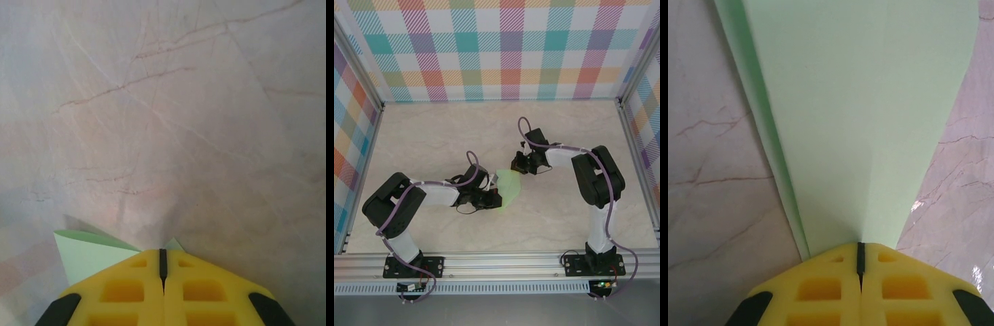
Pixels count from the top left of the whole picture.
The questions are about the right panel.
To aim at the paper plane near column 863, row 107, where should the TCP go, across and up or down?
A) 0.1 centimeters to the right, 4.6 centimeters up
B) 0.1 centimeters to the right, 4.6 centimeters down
A

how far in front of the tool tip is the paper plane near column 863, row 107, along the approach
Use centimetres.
1.6 centimeters

